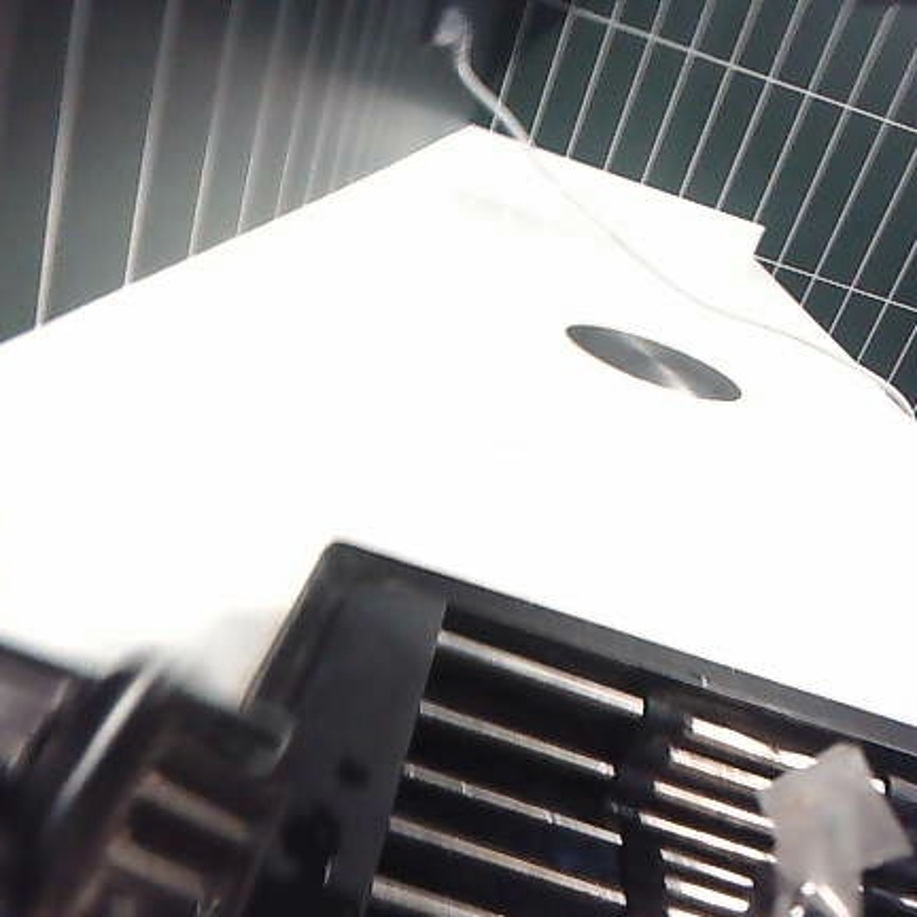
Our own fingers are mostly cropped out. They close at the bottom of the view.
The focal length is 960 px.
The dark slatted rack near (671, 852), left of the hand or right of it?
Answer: right
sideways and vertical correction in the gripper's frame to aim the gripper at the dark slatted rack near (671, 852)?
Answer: 8.6 centimeters right; 23.0 centimeters down
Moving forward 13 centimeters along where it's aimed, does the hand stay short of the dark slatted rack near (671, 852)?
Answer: yes
